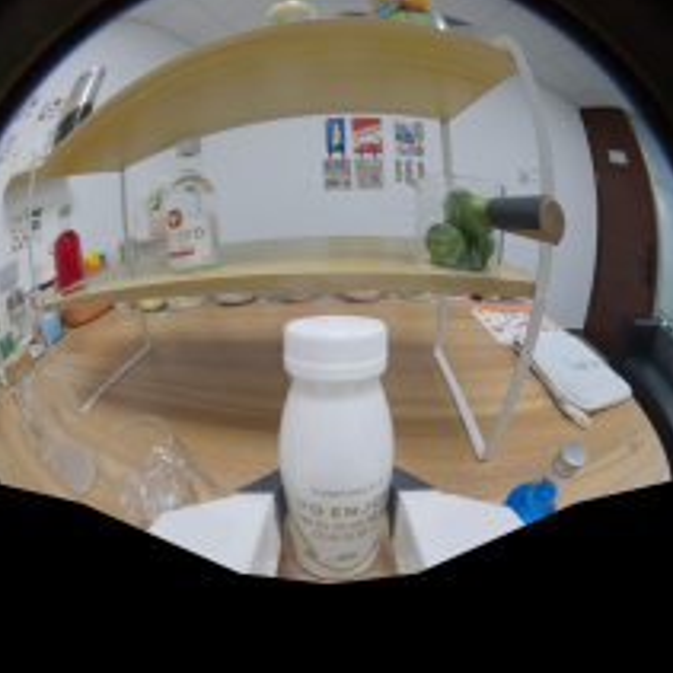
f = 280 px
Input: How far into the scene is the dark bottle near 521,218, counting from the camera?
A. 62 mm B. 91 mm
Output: B
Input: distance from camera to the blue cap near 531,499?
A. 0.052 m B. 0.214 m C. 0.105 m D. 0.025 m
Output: C
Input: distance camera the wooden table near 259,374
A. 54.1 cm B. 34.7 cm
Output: B
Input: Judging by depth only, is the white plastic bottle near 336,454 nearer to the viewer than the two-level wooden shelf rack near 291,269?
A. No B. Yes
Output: B
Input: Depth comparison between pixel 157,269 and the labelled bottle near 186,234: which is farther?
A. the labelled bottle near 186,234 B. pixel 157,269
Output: B
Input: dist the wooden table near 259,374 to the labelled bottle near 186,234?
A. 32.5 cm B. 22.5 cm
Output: B
